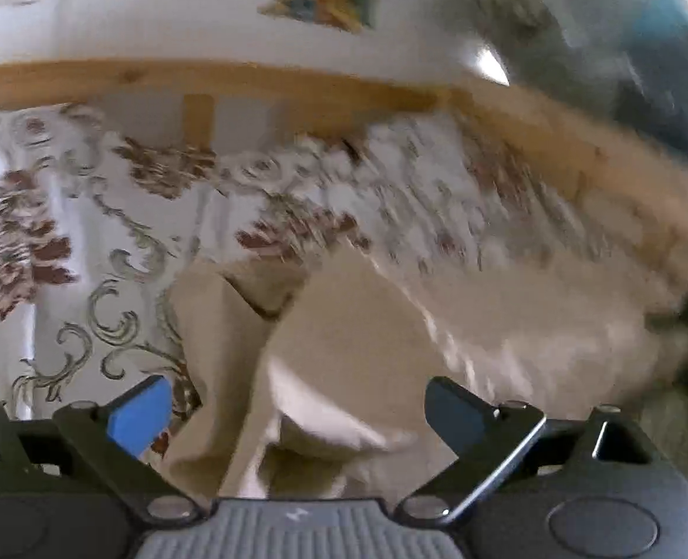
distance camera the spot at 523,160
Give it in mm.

about 763 mm

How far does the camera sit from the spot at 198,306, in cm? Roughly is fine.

about 35 cm

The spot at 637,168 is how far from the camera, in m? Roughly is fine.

about 0.60 m

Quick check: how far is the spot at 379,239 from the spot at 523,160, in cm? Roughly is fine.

about 41 cm

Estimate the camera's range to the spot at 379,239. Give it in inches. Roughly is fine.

about 22 in

